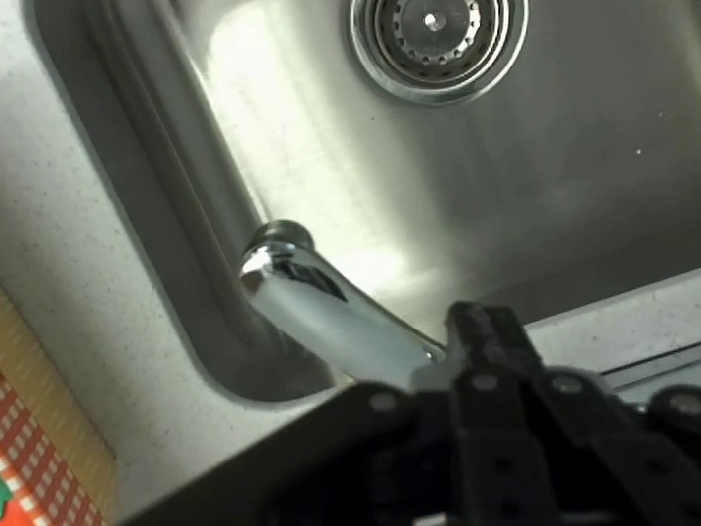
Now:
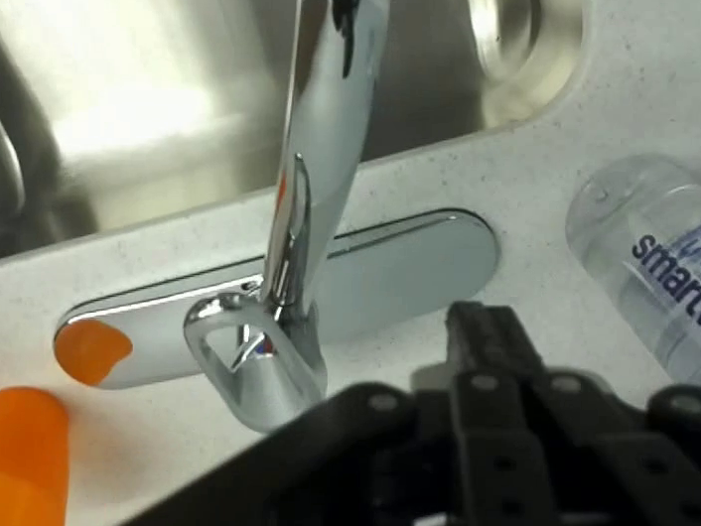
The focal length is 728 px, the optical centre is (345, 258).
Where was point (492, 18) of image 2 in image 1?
out of view
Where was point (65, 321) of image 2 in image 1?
hidden
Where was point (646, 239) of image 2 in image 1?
out of view
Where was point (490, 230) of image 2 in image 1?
out of view
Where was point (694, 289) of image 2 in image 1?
out of view
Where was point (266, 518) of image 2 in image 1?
on the gripper
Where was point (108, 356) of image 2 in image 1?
hidden
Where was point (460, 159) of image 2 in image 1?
out of view
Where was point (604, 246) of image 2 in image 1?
out of view
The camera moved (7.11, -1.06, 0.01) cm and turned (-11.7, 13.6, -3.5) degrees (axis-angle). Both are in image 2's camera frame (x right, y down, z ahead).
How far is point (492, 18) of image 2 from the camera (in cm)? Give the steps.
In image 1: out of view, so can't triangulate
Depth ≈ 47.9 cm
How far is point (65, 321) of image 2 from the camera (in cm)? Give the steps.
In image 1: hidden, so can't triangulate
Depth ≈ 40.5 cm
